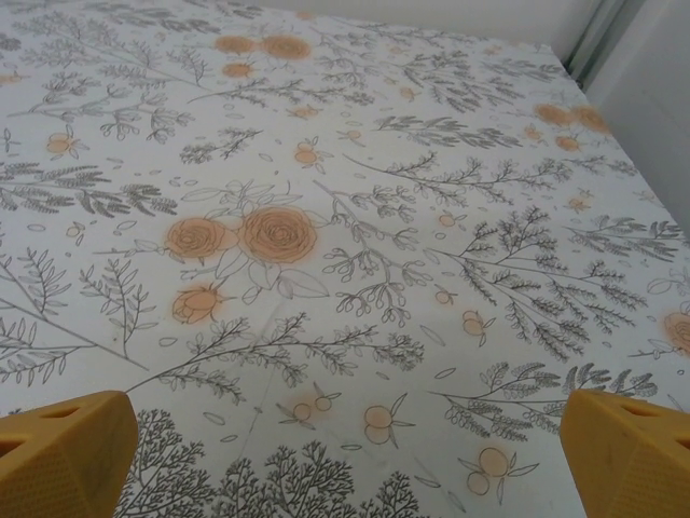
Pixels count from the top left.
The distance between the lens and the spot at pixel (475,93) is 14 in.
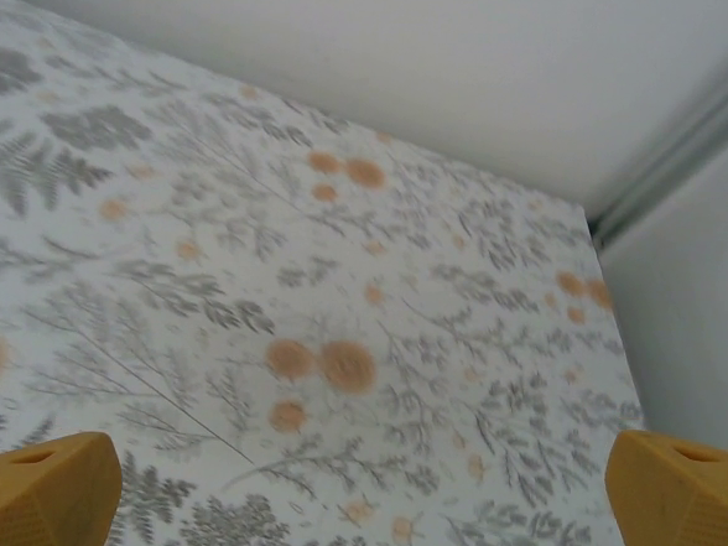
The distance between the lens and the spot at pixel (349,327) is 14 in.
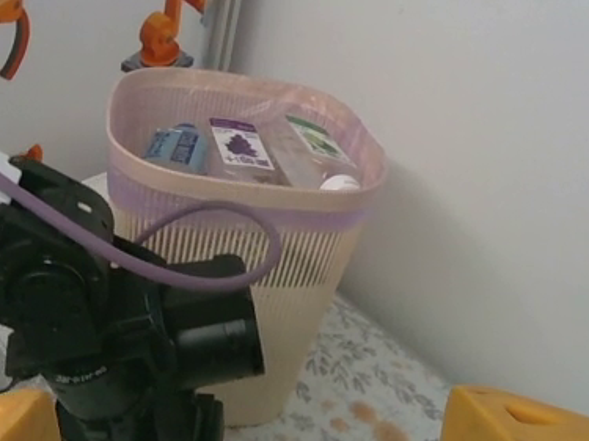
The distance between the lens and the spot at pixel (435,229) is 32 in.
